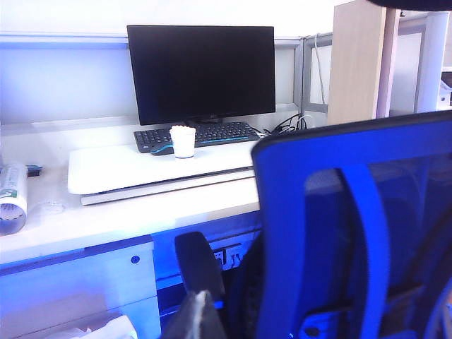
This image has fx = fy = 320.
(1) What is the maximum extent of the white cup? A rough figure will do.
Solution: Around 0.10 metres.
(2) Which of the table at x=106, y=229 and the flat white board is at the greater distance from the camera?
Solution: The flat white board.
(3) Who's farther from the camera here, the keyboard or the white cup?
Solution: The keyboard.
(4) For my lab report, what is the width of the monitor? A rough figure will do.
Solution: Around 0.32 metres.
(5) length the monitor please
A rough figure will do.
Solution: Around 0.54 metres.
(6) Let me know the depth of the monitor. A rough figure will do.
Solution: Around 1.15 metres.
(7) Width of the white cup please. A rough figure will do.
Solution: Around 0.07 metres.
